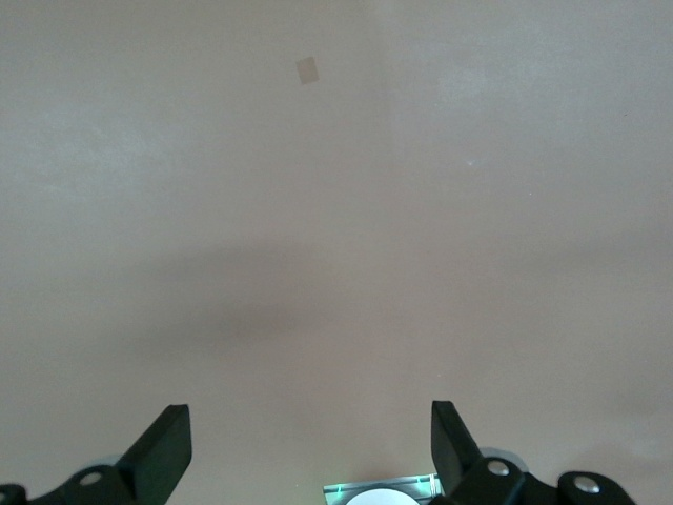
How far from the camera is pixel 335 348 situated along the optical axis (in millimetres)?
621

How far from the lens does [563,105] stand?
0.53m

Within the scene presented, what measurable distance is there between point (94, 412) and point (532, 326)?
2.325 ft

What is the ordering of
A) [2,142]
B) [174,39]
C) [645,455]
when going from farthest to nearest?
[645,455] > [2,142] > [174,39]

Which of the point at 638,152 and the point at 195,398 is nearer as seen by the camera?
the point at 638,152

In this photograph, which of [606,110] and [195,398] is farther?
[195,398]

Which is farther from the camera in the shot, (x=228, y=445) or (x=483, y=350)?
(x=228, y=445)

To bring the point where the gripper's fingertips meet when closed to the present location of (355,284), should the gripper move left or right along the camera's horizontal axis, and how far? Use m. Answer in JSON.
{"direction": "right", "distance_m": 0.034}

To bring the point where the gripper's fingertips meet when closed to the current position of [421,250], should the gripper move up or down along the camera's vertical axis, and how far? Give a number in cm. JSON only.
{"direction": "up", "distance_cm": 7.1}

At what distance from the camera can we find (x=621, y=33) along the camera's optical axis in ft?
1.65

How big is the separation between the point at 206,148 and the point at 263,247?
155 mm

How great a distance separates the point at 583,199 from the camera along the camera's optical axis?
1.822ft

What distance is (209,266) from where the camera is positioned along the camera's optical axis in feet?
1.95

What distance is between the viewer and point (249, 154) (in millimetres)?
552

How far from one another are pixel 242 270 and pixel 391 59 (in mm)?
351

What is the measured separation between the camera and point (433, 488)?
684 millimetres

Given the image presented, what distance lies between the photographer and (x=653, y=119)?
20.76 inches

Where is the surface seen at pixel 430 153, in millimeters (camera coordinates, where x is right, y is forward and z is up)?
(122, 545, 139)

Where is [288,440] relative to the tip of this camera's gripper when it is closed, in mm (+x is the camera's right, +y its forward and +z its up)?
(-73, 501, -238)

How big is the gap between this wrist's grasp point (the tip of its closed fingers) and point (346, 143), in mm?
437

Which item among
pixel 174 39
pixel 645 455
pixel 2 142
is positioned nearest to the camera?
pixel 174 39

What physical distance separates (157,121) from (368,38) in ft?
0.98

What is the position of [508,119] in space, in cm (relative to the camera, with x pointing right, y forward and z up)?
(22.1, 53.2, 18.1)

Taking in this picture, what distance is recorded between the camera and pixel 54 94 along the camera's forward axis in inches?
21.21

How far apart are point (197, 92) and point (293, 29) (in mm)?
149

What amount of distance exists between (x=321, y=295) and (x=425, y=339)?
171mm

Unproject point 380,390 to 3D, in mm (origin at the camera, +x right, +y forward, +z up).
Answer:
(63, 638, -210)
